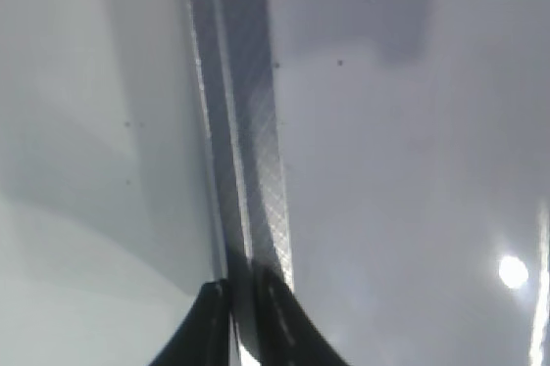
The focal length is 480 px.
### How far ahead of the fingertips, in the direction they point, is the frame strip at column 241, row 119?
approximately 0.009 metres

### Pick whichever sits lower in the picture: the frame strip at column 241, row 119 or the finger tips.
the finger tips

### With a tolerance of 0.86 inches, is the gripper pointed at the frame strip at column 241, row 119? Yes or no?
no

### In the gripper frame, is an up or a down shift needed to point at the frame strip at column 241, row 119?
up

